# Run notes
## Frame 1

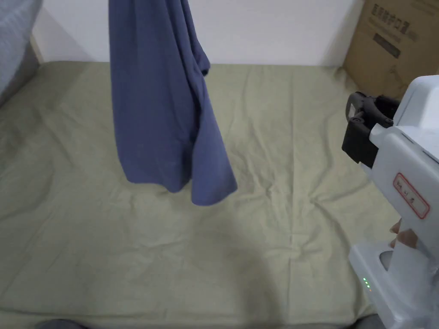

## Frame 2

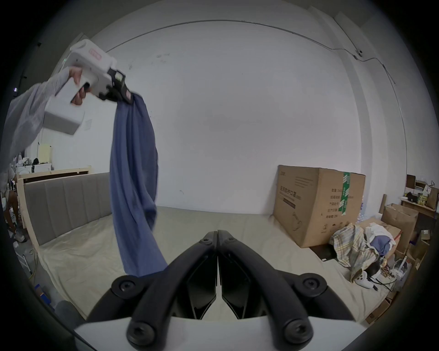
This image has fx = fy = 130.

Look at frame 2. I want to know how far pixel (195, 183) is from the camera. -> 121.8 cm
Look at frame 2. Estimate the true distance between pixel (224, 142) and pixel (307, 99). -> 108.4 cm
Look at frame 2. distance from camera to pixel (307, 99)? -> 107.0 cm
